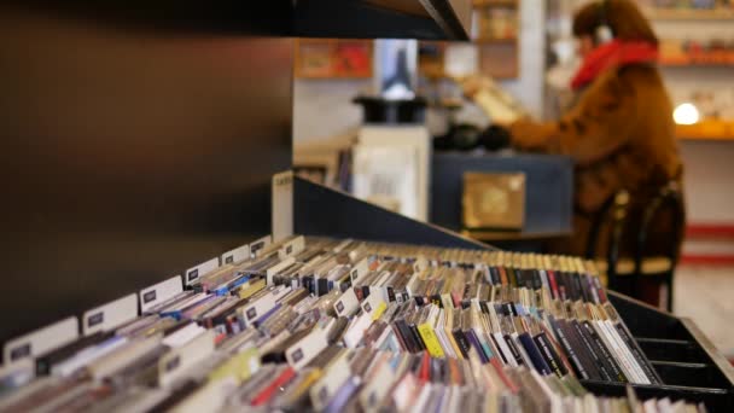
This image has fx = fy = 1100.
- How much length does the white divider card at <283, 205> have in feet?
- 0.5 ft
- What's the camera's distance to the chair back at <654, 221> in feet?
- 12.5 ft
